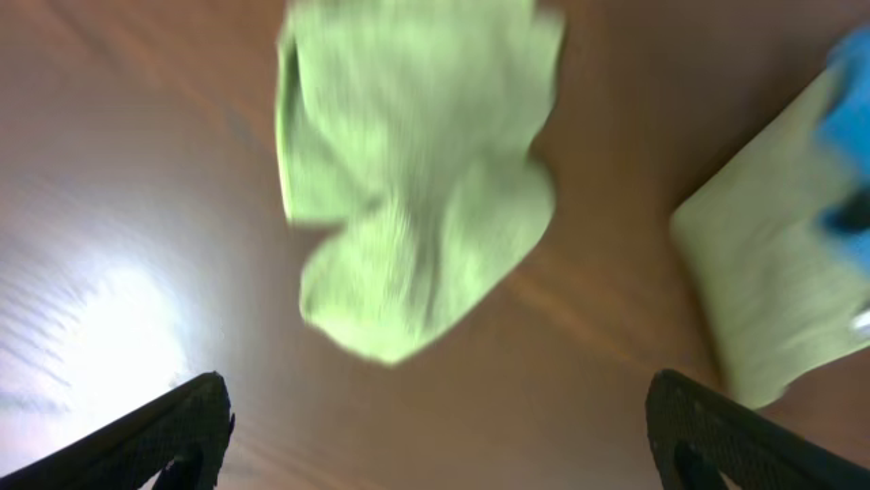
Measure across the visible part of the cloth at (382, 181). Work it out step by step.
Real size ≈ 17.3 cm
Edges: (282, 181), (549, 181)
Size in pixels = 549 - 282 = 267 px
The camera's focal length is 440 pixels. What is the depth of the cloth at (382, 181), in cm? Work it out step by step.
Depth = focal length * real size / size in pixels = 440 * 17.3 / 267 = 28.5 cm
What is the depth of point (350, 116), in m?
0.263
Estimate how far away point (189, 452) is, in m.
0.081
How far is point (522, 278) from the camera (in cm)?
30.3
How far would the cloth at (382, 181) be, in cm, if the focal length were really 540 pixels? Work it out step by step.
Depth = focal length * real size / size in pixels = 540 * 17.3 / 267 = 35.0 cm
